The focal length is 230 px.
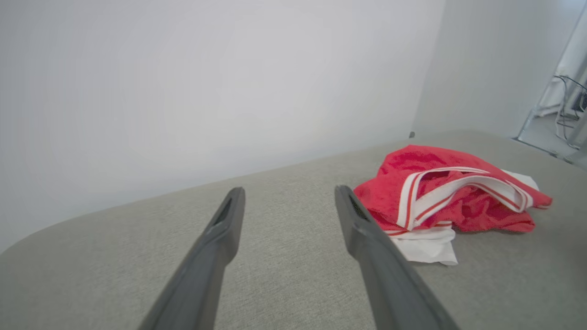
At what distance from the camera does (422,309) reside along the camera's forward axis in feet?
0.17

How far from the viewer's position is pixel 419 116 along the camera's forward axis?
0.73m

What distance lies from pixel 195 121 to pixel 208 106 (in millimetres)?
41

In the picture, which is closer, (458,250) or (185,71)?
(458,250)

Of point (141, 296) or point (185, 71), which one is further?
point (185, 71)

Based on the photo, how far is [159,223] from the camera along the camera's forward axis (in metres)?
0.33

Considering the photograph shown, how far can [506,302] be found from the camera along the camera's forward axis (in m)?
0.22

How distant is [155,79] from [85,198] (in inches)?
10.75

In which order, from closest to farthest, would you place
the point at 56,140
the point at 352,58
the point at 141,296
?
the point at 141,296, the point at 56,140, the point at 352,58

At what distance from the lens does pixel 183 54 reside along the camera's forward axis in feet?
1.30

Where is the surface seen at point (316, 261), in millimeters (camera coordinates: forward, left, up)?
(260, -28, -120)

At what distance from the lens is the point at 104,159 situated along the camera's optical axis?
0.41m

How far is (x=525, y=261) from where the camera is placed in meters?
0.25

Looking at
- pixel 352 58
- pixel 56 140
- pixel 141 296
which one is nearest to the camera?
pixel 141 296

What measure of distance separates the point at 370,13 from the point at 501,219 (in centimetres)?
49.0

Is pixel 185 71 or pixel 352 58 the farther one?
pixel 352 58

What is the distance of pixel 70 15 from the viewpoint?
314 millimetres

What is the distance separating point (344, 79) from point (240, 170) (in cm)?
34.2

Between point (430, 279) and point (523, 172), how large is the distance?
0.33 metres

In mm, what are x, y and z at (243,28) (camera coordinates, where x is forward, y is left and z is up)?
(421, 92, 247)

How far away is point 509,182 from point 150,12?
55.7cm

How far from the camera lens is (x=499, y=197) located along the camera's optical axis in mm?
256

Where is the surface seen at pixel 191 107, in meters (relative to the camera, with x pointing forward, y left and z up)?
(0.441, 0.197, 0.100)
